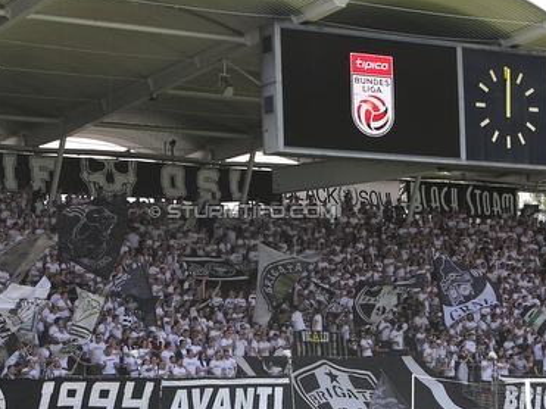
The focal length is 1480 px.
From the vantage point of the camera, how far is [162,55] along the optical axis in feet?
111

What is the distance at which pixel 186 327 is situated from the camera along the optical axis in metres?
35.6

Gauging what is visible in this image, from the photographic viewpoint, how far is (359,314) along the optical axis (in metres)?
38.8

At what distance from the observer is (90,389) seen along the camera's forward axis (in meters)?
30.4

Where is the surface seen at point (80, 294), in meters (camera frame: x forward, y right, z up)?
(34.41, -4.49, -2.11)

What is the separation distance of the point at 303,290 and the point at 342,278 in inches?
52.4

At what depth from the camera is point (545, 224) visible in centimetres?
4652

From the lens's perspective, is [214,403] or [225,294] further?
[225,294]

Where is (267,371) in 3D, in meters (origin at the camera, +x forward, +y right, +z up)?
(33.11, -0.13, -3.73)

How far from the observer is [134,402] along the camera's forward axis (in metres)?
31.0

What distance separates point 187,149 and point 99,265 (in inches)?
316

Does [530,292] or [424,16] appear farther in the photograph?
[530,292]

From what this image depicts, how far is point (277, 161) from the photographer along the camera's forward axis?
44.3 metres

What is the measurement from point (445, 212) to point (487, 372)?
425 inches

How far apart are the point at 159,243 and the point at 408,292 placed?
689 centimetres

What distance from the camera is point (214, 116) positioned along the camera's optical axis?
133 feet

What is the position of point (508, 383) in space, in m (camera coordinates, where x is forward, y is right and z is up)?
(34.75, 5.50, -4.18)

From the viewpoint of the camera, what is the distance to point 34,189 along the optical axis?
132 feet

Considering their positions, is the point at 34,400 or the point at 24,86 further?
the point at 24,86

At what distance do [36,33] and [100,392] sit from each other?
8035mm

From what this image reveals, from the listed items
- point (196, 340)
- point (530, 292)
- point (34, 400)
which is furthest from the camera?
point (530, 292)

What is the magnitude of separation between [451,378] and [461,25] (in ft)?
27.0

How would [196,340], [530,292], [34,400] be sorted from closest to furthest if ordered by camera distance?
[34,400] < [196,340] < [530,292]
